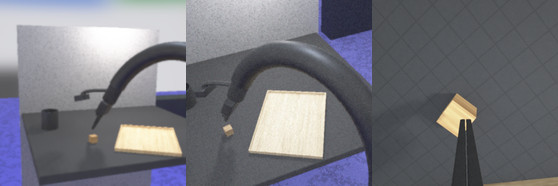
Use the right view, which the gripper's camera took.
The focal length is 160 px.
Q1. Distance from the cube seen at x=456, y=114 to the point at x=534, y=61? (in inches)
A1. Around 3 in, point to point.

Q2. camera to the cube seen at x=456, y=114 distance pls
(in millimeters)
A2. Somewhere near 141 mm.

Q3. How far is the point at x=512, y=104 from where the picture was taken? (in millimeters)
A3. Looks like 161 mm.

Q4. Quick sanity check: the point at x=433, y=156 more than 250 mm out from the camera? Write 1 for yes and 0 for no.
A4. 0

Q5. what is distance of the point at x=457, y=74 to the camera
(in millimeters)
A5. 159 mm from the camera.

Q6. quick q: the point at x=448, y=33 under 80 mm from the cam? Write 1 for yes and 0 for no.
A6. 0

